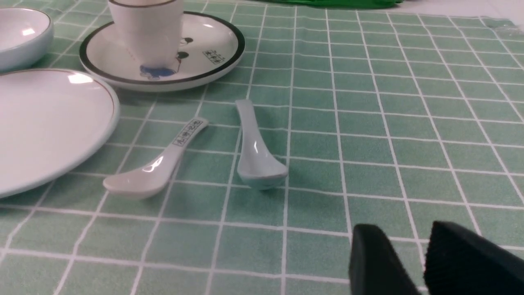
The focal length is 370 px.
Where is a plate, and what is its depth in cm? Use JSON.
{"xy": [59, 105], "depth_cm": 36.9}
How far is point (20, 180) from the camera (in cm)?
28.9
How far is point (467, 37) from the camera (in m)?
0.54
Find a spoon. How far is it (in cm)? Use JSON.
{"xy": [135, 184], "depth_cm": 28.5}
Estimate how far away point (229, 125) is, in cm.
37.0
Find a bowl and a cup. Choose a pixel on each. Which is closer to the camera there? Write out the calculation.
Bowl: at (26, 23), depth ~ 45.5 cm
Cup: at (146, 19), depth ~ 37.5 cm
Depths: 37.5 < 45.5
Closer to the camera: cup
